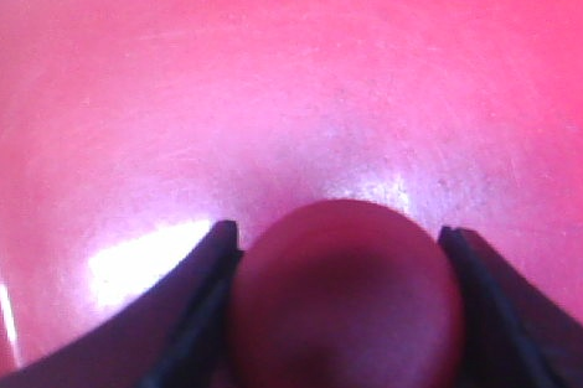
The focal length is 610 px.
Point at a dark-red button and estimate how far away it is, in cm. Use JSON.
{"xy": [345, 308], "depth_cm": 9.7}
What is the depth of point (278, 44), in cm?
18.3
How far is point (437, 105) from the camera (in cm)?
18.4
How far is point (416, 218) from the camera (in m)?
0.178
